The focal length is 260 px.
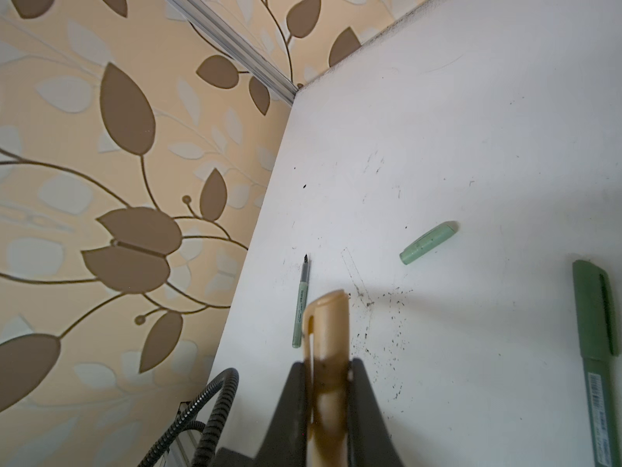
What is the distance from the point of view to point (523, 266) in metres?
0.199

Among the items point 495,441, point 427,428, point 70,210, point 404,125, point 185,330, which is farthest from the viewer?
point 185,330

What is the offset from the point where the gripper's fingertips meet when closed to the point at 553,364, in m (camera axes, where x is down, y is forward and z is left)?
(0.034, 0.075, -0.160)

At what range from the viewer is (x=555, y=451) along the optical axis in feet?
0.521

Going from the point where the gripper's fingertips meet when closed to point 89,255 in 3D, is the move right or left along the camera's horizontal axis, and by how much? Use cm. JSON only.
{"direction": "left", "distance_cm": 37.7}

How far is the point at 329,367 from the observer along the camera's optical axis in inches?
3.23

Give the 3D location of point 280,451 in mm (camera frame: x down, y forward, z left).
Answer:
(45, 59, 7)

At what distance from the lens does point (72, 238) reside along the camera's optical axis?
1.460 ft

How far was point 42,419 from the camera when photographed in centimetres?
43.0

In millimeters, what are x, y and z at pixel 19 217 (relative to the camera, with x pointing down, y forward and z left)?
(-22, 408, 431)

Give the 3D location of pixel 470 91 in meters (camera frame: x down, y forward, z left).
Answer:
(-0.150, 0.286, -0.181)

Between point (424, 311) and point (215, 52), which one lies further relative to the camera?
point (215, 52)

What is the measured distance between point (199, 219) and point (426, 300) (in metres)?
0.484

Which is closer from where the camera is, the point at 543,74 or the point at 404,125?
the point at 543,74

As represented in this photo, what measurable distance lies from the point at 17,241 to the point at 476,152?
0.626 metres

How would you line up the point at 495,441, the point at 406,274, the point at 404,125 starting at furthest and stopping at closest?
1. the point at 404,125
2. the point at 406,274
3. the point at 495,441

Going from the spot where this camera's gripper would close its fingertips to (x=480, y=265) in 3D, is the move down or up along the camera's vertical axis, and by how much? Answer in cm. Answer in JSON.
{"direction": "up", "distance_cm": 2.3}

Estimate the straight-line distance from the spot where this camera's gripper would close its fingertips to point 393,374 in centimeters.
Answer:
18.7

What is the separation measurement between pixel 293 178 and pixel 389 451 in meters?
0.491

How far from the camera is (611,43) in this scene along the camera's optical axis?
0.201 metres

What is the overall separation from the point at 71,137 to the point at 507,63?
62.5 centimetres

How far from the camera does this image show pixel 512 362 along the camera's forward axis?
0.613ft

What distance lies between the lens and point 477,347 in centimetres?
20.5

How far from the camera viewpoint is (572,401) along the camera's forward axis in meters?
0.160

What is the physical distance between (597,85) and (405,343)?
25.9cm

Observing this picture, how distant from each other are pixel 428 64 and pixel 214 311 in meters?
0.585

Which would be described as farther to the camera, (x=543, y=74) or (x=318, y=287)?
(x=318, y=287)
